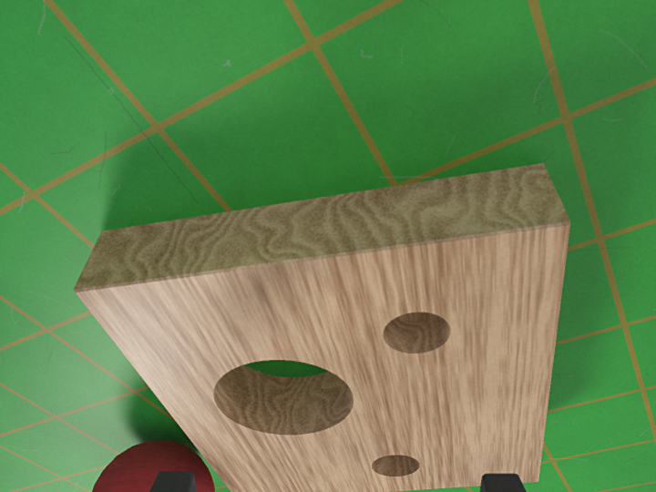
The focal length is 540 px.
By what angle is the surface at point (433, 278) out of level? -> approx. 0°
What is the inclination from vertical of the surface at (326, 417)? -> approx. 0°
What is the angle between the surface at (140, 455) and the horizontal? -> approx. 65°
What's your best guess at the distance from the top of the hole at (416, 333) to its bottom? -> approx. 10 mm
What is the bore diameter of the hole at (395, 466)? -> approx. 15 mm
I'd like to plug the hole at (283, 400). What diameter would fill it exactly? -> approx. 38 mm
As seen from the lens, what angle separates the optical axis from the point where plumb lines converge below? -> approx. 43°
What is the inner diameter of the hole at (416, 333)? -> approx. 16 mm
